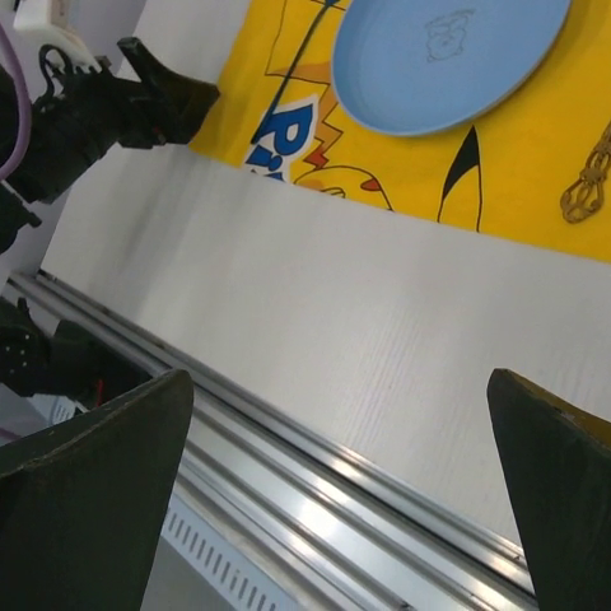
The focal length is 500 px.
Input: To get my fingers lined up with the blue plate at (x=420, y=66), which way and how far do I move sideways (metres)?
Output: 0.062 m right.
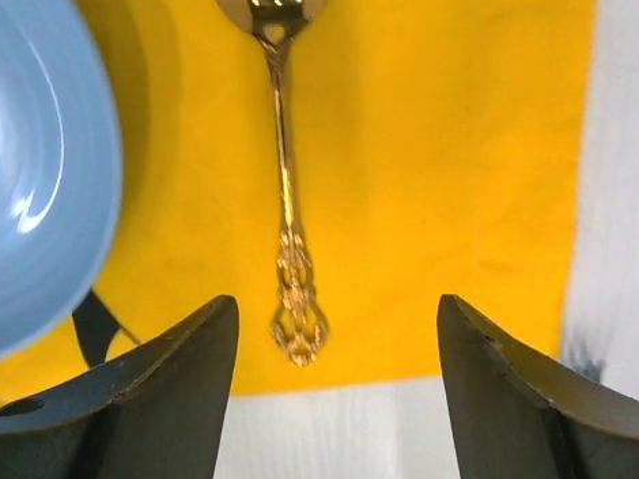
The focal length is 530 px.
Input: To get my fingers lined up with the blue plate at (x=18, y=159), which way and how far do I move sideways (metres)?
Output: 0.124 m left.
